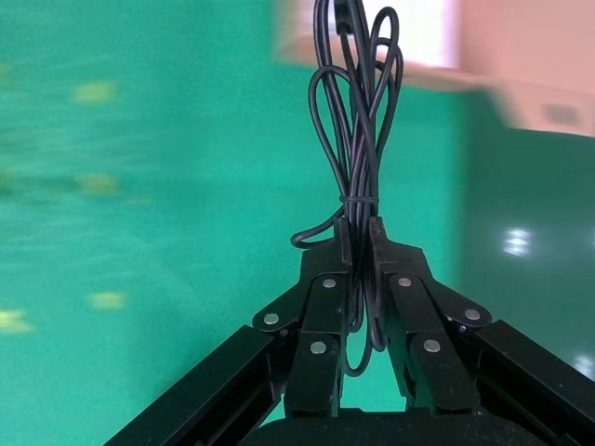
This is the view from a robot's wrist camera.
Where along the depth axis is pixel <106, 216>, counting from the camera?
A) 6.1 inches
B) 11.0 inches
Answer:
B)
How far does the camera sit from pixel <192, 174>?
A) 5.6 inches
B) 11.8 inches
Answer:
B)
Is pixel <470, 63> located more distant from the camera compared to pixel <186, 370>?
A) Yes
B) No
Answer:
A)
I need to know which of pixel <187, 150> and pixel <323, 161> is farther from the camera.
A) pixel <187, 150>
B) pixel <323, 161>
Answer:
B)
